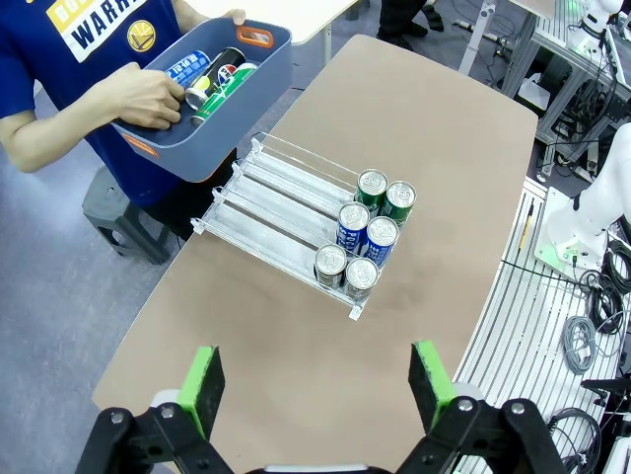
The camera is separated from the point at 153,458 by 84 millimeters.
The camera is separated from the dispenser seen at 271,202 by 733 millimeters.
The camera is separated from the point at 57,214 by 1740 millimeters.
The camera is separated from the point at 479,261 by 686 millimeters.
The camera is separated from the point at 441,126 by 812 millimeters.
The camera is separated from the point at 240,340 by 637 millimeters.
